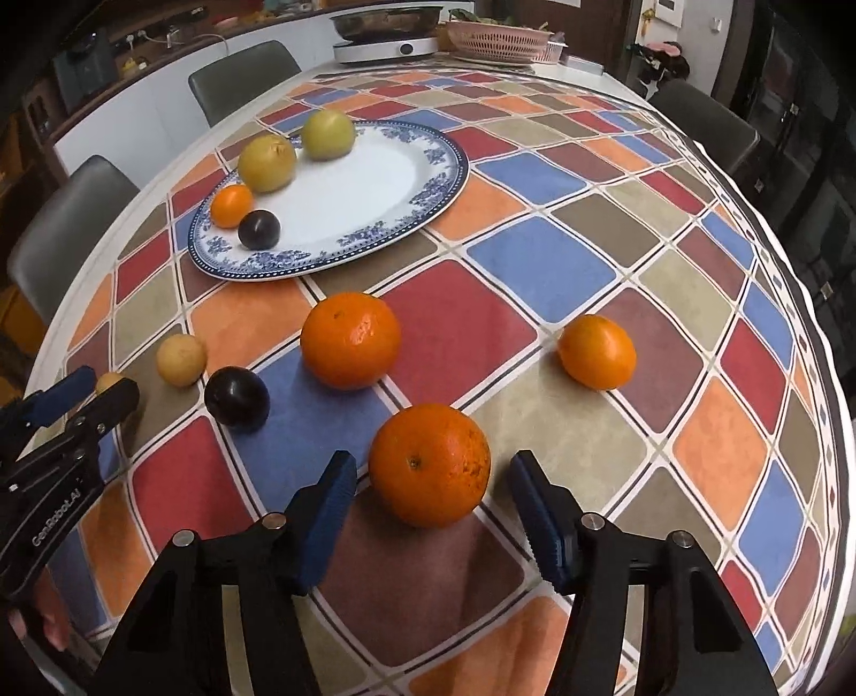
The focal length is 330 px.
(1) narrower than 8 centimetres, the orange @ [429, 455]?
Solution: yes
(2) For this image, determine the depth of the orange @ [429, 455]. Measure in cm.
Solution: approx. 9.3 centimetres
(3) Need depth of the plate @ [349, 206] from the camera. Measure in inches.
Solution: approx. 7.6 inches
